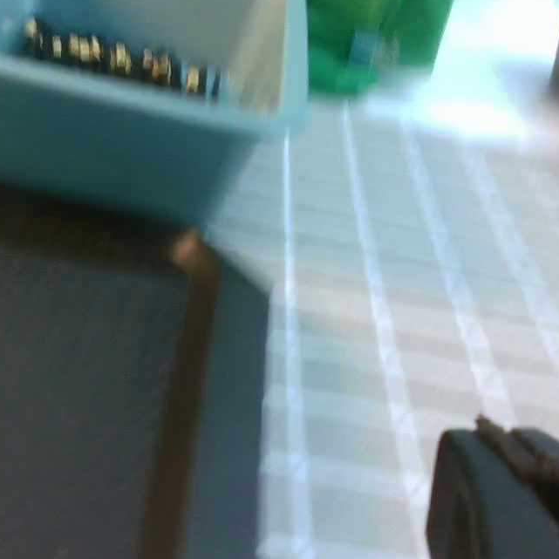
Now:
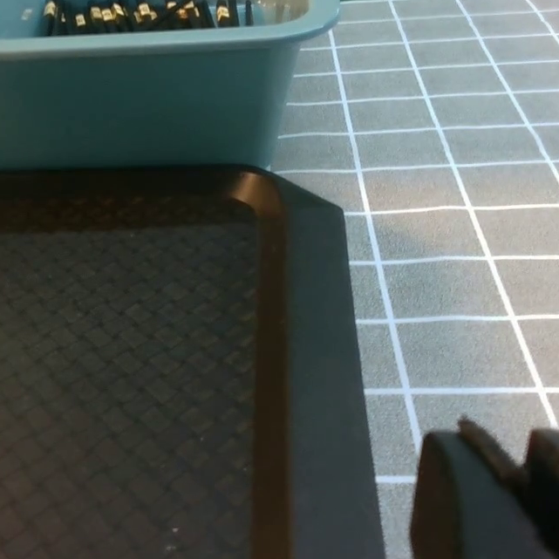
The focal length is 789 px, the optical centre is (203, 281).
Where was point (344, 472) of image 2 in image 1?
[230, 536]
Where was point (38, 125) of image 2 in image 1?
[1, 140]
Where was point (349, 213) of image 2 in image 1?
[273, 298]
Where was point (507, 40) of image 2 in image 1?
[437, 180]
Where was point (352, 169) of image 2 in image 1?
[282, 258]
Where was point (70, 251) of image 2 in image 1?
[3, 268]
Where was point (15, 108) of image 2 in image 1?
out of view
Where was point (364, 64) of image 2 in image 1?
[310, 163]
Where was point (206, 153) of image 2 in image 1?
[153, 208]
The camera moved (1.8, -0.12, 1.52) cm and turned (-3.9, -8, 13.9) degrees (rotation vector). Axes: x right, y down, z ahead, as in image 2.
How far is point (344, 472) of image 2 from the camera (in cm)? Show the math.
Same point in image 1: (230, 536)
Lens distortion: small
With the camera's turn undone = (230, 536) rotated by (3.9, 8, -13.9) degrees = (393, 456)
Shift in x = 393 - 344 = 49 px
Pixels from centre = 393 - 203 = 190 px
Depth = (focal length * move right - pixels from centre * move ahead) / shift = (789 * 1.8 - 190 * 1.52) / 49 = (1420.2 - 288.8) / 49 = 1131.4 / 49 = 23.1 cm
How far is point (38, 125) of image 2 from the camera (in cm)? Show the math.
Same point in image 1: (1, 140)
Lens distortion: small
With the camera's turn undone = (1, 140) rotated by (3.9, 8, -13.9) degrees = (79, 128)
Shift in x = 79 - 38 = 41 px
Pixels from centre = 79 - 203 = -124 px
Depth = (focal length * move right - pixels from centre * move ahead) / shift = (789 * 1.8 - (-124) * 1.52) / 41 = (1420.2 - (-188.48)) / 41 = 1608.68 / 41 = 39.2 cm
